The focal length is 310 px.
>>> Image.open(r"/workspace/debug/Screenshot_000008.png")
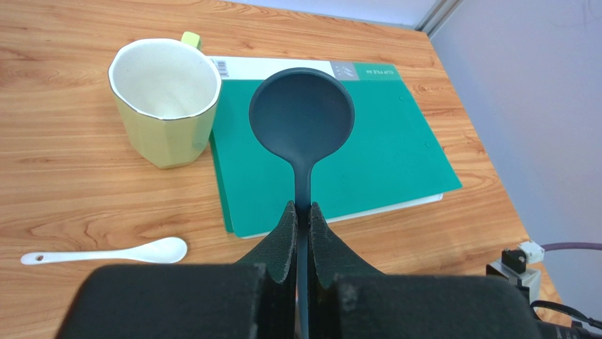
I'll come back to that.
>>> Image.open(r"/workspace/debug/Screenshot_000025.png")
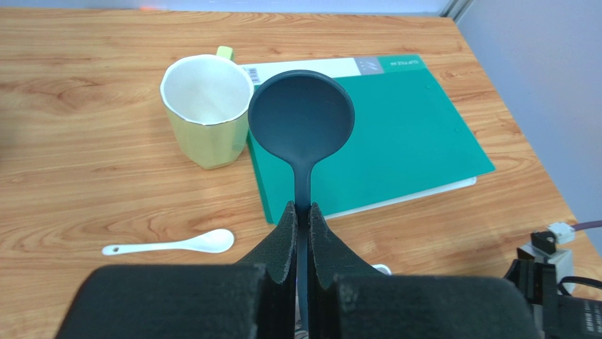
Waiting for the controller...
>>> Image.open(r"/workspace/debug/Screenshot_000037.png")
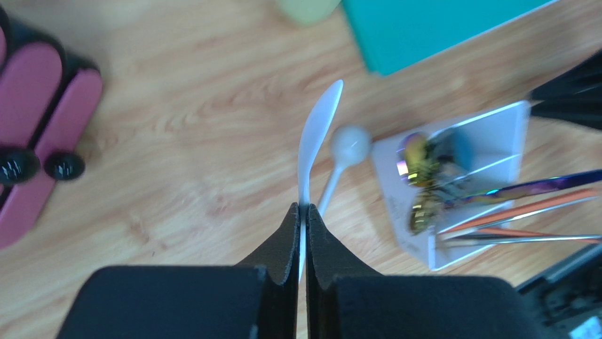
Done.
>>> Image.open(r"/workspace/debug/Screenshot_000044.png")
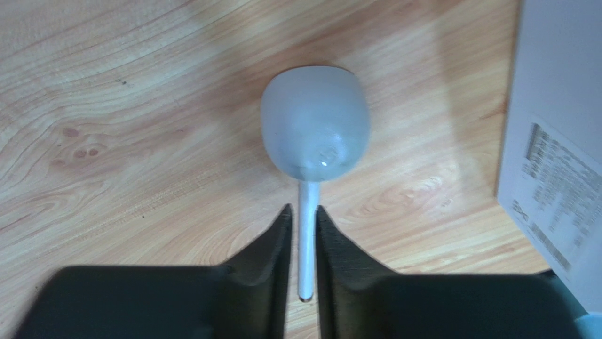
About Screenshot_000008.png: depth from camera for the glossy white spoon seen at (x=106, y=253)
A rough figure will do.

27 cm

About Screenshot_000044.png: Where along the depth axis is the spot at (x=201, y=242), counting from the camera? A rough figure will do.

18 cm

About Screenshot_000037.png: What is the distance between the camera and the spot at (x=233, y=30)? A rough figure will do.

34 cm

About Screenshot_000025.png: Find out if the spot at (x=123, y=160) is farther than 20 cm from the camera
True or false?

true

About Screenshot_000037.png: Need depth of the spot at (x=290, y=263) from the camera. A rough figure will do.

8 cm

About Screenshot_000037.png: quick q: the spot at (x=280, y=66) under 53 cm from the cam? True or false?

true

